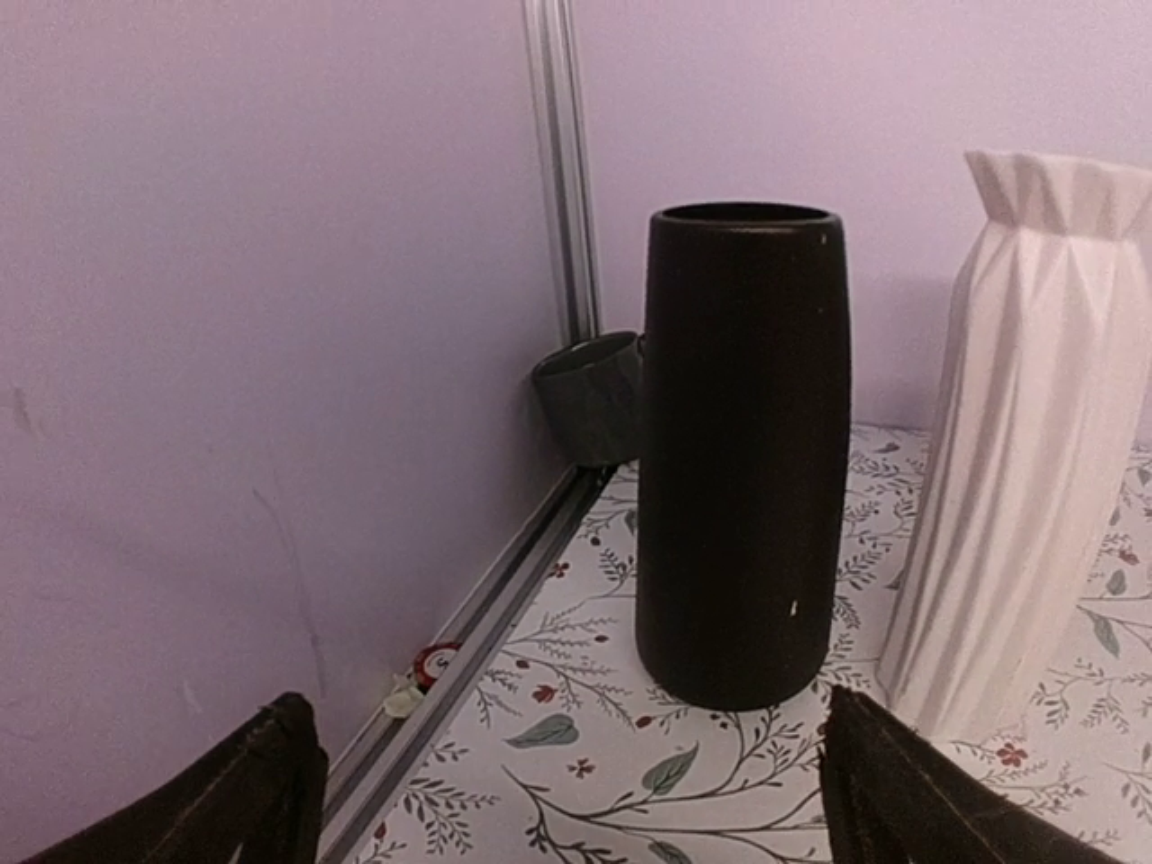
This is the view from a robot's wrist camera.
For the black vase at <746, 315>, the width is 0.078 m.
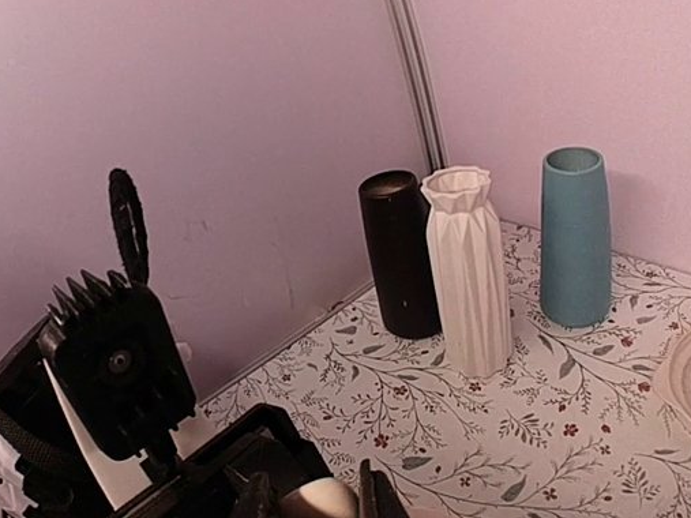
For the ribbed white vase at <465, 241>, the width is 0.074 m.
